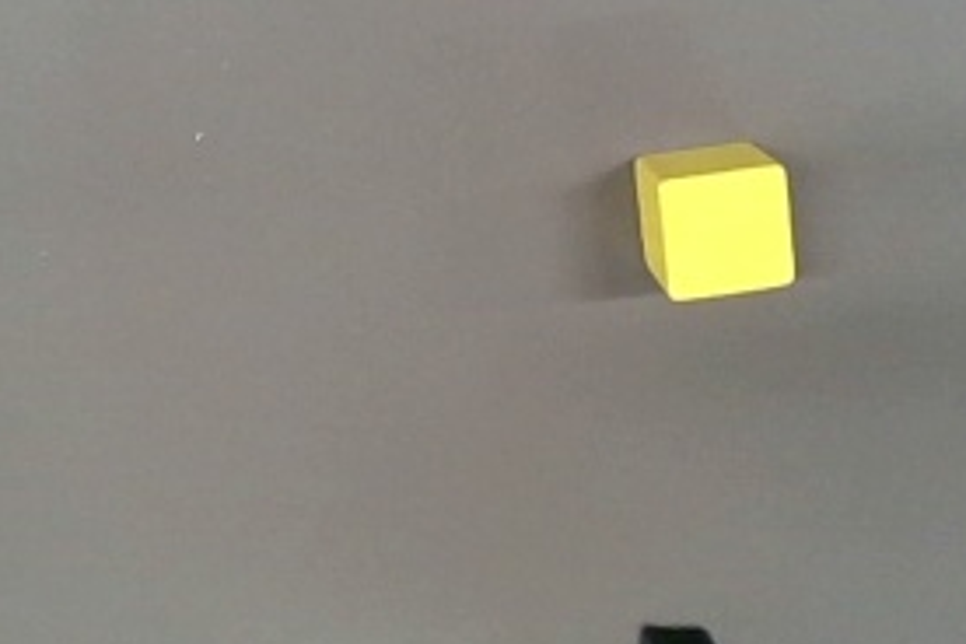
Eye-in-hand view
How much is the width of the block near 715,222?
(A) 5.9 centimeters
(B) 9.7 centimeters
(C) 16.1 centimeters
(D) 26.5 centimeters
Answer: (A)
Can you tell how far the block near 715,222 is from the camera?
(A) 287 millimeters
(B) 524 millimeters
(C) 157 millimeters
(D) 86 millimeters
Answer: (B)
